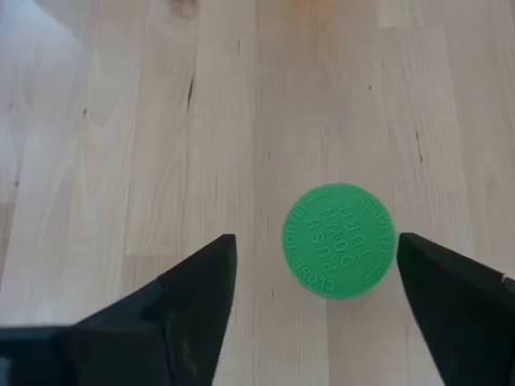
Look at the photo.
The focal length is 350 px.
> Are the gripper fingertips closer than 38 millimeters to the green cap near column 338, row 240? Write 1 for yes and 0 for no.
1
